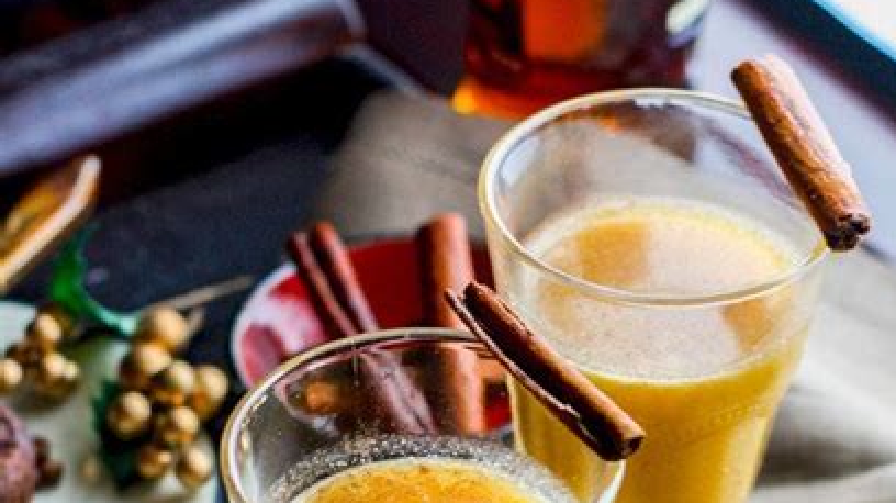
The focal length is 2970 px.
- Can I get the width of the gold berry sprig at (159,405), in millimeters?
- 33 mm
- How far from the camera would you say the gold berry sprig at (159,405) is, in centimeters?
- 78.2 cm
